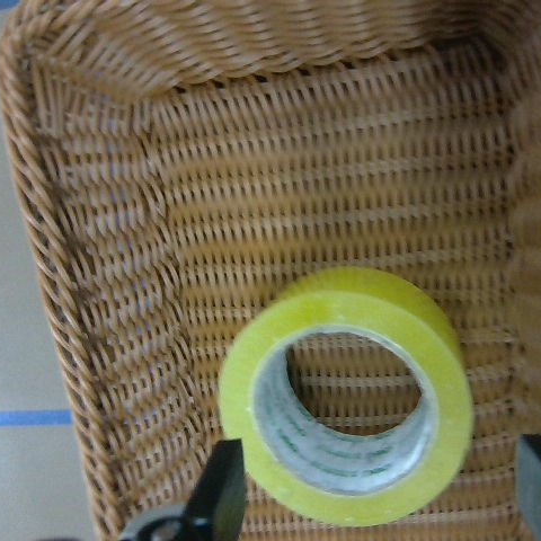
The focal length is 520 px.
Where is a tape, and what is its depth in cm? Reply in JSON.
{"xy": [345, 479], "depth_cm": 24.6}
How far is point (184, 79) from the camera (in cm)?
25.1
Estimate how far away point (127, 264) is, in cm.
25.9
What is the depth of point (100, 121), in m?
0.246
